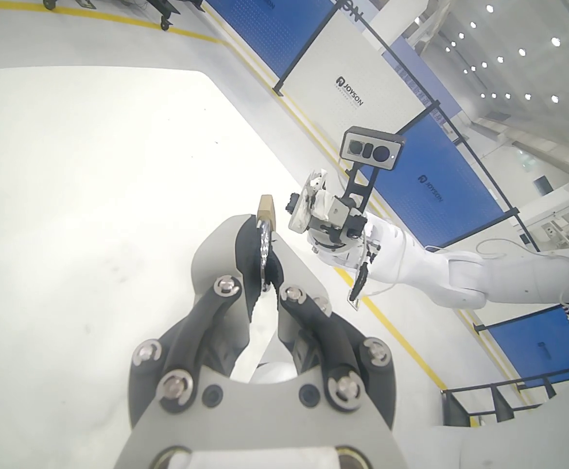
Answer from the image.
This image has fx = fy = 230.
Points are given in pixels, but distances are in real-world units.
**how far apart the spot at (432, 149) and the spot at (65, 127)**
3097 millimeters

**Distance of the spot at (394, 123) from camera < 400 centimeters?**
yes

